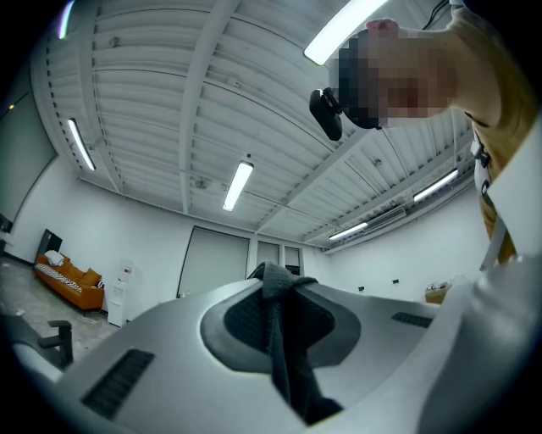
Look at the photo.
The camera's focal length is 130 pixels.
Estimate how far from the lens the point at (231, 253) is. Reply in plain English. From where the picture was taken, the point at (231, 253) is about 3.21 m away.
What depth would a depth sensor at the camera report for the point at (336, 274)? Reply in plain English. The depth of the point at (336, 274) is 4.29 m.
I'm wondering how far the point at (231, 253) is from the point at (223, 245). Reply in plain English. As the crow flies, the point at (223, 245) to the point at (231, 253) is 0.30 m.
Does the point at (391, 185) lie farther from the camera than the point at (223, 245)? No
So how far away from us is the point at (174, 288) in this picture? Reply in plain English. The point at (174, 288) appears at a camera distance of 2.08 m.
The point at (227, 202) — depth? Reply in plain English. The point at (227, 202) appears at a camera distance of 2.11 m.
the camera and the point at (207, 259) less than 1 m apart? No
